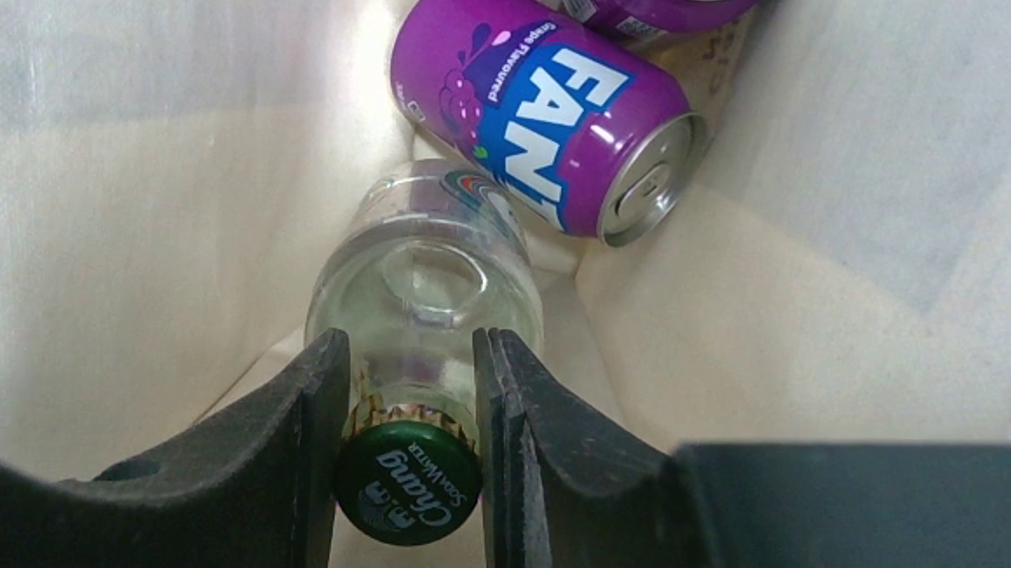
Of the bottle and the green cap, the lower depth value goes to the green cap.
The true width of the green cap is 25 mm.
The z-distance from the camera to the purple Fanta can at pixel 590,135 is 205 mm.
